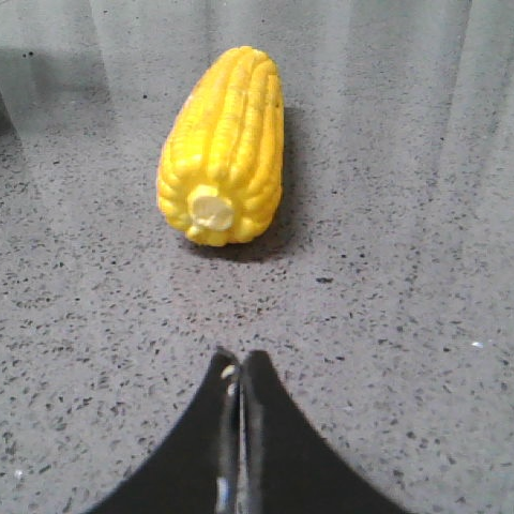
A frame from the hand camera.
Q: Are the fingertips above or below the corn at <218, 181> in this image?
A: Below.
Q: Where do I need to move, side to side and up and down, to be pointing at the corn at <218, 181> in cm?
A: 0.7 cm left, 2.6 cm up.
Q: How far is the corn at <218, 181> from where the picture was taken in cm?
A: Approximately 19.2 cm.
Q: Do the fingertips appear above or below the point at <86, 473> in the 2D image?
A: Above.
